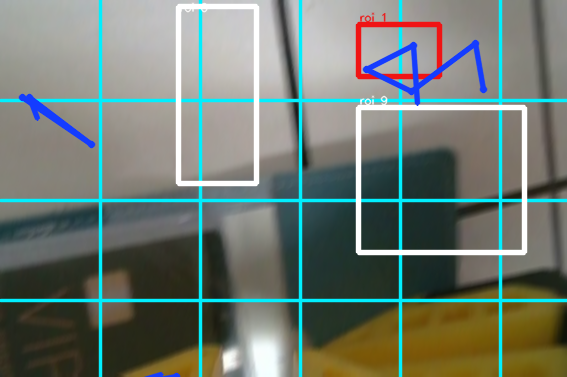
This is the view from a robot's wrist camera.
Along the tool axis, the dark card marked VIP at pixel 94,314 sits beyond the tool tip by 1.4 cm.
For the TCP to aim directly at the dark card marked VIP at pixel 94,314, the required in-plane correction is 3.6 cm left and 0.2 cm up.
